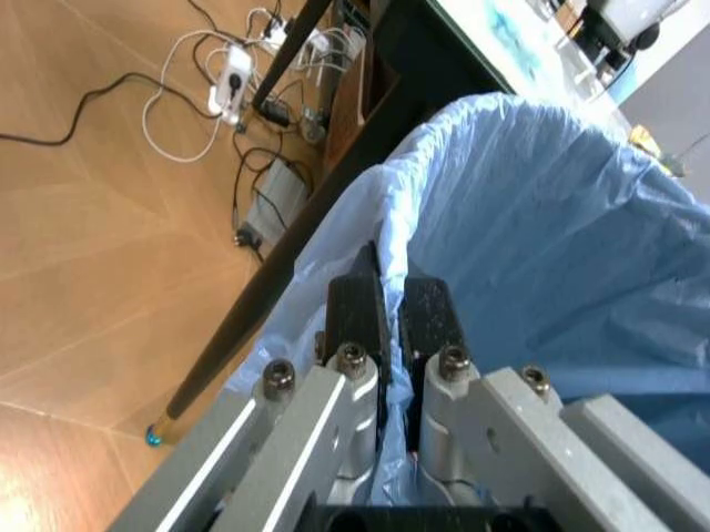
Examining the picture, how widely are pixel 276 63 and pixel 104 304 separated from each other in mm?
640

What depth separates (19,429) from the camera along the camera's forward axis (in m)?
0.595

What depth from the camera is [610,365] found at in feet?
0.674

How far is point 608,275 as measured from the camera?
0.667ft

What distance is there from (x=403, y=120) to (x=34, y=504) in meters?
0.726

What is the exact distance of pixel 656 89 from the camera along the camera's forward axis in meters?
1.853

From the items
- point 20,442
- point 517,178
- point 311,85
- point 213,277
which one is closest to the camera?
point 517,178

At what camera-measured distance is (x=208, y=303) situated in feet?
2.900

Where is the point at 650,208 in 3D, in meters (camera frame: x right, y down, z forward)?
(0.156, -0.023, 0.187)

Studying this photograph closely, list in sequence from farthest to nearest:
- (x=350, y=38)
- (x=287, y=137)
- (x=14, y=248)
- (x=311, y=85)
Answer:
(x=350, y=38)
(x=311, y=85)
(x=287, y=137)
(x=14, y=248)

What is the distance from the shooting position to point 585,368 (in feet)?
0.692

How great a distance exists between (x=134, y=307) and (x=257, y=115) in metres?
0.687

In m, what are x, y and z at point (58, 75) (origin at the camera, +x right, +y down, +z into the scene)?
(-0.729, -0.354, 0.871)

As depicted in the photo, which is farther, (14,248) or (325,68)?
(325,68)

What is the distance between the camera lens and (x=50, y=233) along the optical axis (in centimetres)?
73.3

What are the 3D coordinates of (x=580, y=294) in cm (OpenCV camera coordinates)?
(13.6, 1.2, 21.2)

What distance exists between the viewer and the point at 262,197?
1.061m

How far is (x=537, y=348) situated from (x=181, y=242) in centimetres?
87.7

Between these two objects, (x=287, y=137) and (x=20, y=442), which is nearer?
(x=20, y=442)

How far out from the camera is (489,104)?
0.171 m

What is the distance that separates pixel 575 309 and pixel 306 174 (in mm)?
1148

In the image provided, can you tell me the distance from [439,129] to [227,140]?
1093mm

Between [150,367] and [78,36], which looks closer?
[150,367]
